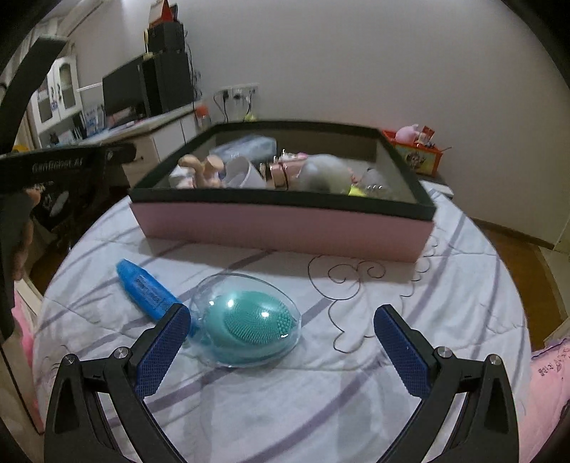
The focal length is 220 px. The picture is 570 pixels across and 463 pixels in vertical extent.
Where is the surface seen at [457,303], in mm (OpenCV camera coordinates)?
(147, 49, 134)

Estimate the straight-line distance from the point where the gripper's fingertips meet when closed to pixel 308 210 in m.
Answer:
0.07

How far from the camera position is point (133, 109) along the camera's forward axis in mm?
1101

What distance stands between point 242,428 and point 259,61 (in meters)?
1.41

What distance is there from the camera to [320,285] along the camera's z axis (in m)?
0.16

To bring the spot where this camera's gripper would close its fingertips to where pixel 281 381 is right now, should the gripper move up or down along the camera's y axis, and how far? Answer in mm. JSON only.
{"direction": "down", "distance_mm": 44}

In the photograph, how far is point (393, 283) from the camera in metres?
0.16

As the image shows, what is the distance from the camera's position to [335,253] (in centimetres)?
18.0

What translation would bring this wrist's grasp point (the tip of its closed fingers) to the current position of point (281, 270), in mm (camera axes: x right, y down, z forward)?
(0, -16, 45)

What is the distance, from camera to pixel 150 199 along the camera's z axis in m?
0.17

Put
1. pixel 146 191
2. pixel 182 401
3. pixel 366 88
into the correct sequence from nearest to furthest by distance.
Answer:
pixel 182 401
pixel 146 191
pixel 366 88

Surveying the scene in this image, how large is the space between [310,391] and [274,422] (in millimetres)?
28

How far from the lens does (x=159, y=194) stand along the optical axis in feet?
0.56

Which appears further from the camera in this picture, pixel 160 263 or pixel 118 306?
pixel 160 263

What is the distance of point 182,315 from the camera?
9.9 cm

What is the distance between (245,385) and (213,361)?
0.03 metres

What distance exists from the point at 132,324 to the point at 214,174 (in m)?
0.14

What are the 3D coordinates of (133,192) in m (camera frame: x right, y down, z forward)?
(-0.142, -0.050, 0.174)

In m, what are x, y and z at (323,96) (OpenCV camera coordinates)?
(0.239, -0.827, 1.014)

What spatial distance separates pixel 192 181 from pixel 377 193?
18.9 centimetres

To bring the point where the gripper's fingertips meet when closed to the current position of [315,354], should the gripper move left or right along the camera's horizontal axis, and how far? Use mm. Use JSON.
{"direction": "right", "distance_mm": 21}

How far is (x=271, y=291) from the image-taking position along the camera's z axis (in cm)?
15.9

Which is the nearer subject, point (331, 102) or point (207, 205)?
point (207, 205)

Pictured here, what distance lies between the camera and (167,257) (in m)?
0.19

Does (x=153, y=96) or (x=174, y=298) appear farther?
(x=153, y=96)

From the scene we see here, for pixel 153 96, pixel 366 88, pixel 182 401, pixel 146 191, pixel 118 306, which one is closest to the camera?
pixel 182 401

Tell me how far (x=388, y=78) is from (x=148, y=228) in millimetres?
1319
